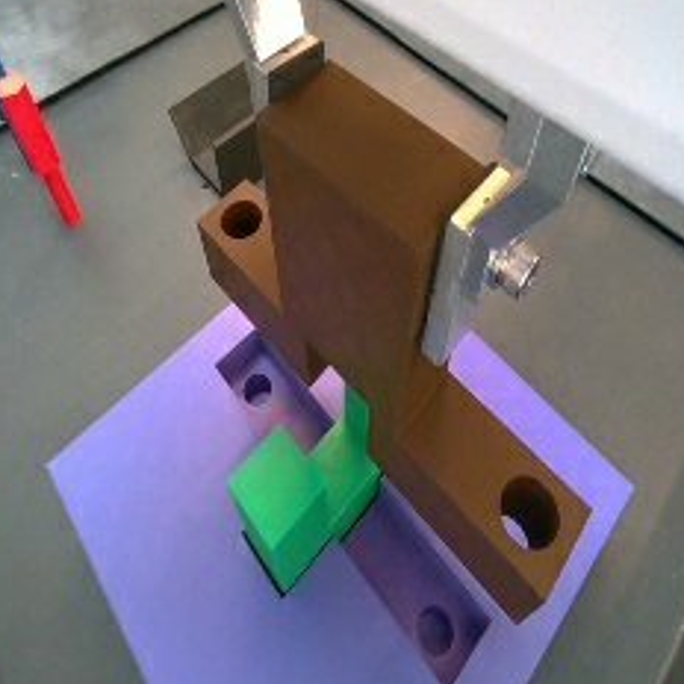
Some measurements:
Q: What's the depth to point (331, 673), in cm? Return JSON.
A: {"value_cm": 20.8}
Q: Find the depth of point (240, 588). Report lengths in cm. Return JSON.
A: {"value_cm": 22.4}
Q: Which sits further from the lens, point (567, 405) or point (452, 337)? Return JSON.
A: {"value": "point (567, 405)"}
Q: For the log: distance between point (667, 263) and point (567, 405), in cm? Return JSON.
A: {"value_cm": 15.3}
